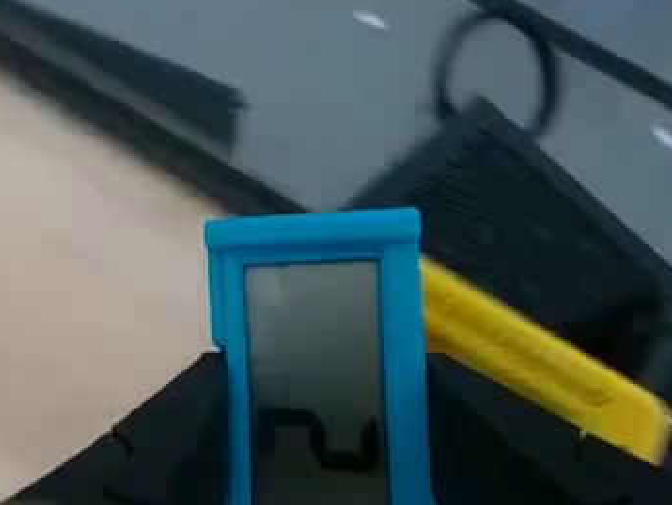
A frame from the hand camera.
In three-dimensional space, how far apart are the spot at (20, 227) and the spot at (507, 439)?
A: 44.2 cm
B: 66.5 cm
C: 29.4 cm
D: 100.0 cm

C: 29.4 cm

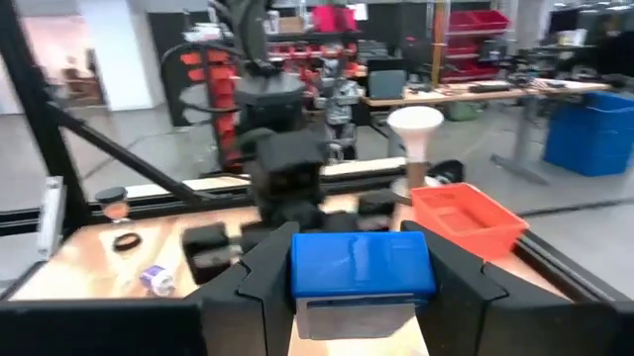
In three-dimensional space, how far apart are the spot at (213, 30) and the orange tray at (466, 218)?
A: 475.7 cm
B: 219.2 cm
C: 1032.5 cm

B: 219.2 cm

